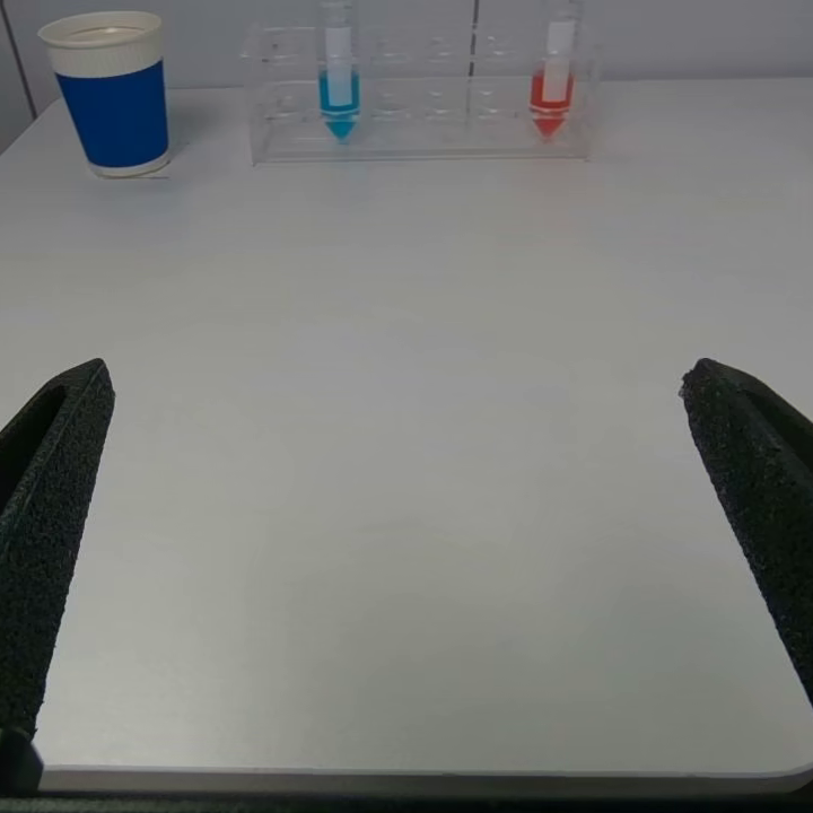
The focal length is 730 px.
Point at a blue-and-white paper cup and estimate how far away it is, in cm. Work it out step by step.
Pixel: (105, 43)
Edge pixels: (63, 97), (165, 91)
Span in pixels = √((165 - 63)² + (97 - 91)²) = 102 px
Physical span ≈ 6.7 cm
Depth = focal length × physical span / span in pixels = 730 × 6.7 / 102 = 48.0 cm
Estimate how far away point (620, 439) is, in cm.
29.9
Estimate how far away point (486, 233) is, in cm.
43.4
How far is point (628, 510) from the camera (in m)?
0.270
